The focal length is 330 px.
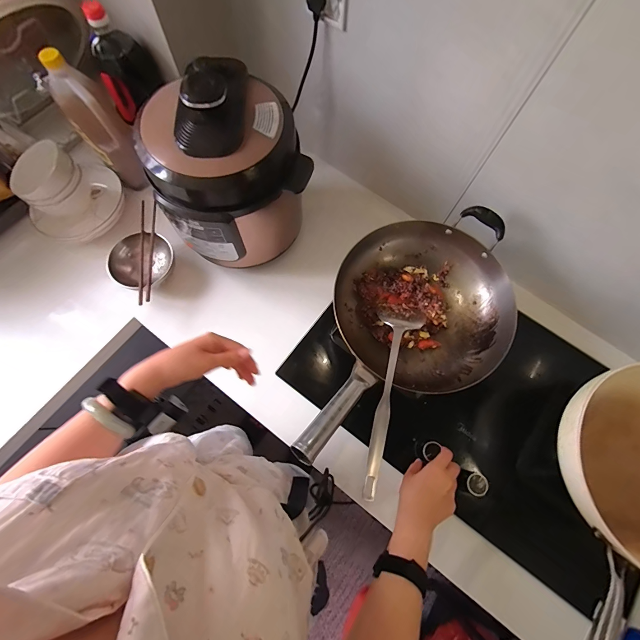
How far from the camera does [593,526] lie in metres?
0.483

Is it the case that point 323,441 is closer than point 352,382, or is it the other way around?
point 323,441

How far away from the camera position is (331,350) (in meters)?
0.804

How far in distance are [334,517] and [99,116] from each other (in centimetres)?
147.5

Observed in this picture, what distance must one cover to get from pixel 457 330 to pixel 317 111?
1.809 feet

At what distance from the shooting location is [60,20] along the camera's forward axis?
0.719 m

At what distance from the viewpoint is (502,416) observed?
2.507 ft

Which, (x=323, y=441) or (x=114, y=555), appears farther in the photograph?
(x=323, y=441)

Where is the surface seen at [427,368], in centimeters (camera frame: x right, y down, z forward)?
(20.1, 9.0, 61.0)

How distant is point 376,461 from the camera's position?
17.70 inches

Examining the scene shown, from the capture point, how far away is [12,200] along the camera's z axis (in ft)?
2.411

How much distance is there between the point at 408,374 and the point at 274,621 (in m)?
0.438

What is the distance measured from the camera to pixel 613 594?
42.9 cm

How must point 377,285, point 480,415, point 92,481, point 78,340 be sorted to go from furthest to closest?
1. point 78,340
2. point 480,415
3. point 377,285
4. point 92,481

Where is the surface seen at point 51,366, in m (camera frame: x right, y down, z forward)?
(-0.899, 0.156, 1.087)

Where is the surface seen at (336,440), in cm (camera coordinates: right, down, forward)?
(3.2, 23.3, 62.7)

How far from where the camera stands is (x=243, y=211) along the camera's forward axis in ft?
1.738

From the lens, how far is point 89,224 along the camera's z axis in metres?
0.753

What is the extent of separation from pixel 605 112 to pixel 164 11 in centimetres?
78.3

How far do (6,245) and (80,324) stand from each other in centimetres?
42.6

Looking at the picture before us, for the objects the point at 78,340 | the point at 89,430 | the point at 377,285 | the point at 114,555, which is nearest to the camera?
the point at 114,555

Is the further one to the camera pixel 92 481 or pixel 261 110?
pixel 261 110

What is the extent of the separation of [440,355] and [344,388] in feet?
0.759
